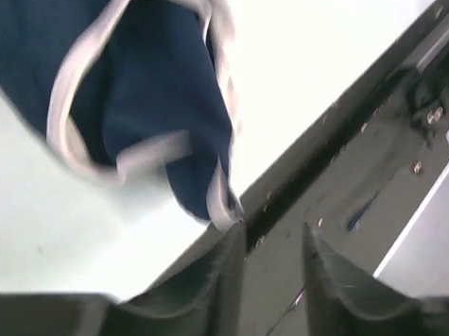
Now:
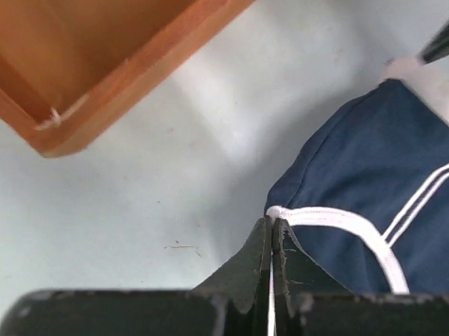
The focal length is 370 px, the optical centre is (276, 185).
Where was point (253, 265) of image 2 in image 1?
on the gripper
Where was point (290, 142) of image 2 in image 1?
out of view
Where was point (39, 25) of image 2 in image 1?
out of view
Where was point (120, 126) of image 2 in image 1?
out of view
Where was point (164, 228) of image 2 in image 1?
out of view
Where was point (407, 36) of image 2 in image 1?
out of view
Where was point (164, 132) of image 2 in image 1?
out of view
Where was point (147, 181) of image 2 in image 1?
out of view
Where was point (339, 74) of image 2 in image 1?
out of view
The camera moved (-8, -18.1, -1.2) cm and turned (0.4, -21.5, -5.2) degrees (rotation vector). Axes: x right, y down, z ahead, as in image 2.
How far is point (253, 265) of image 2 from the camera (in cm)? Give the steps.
In image 1: it moves with the camera, so can't triangulate
Estimated depth ≈ 9.7 cm
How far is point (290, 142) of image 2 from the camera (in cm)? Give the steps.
In image 1: out of view, so can't triangulate
Estimated depth ≈ 18.4 cm
